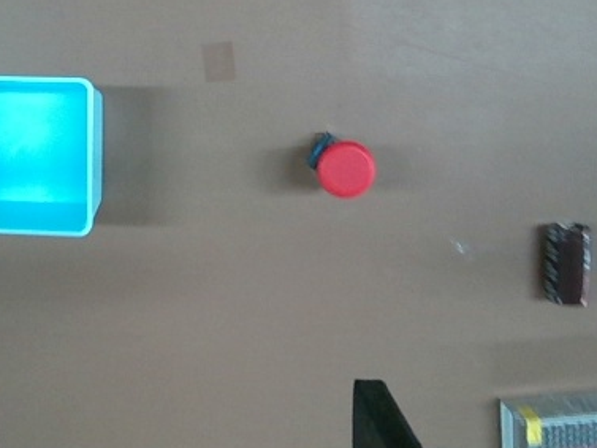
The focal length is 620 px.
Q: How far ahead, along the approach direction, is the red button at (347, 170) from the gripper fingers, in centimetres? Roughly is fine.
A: About 25 centimetres.
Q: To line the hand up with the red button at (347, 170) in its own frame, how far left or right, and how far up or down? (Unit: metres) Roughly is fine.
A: 0.10 metres right / 0.04 metres up.
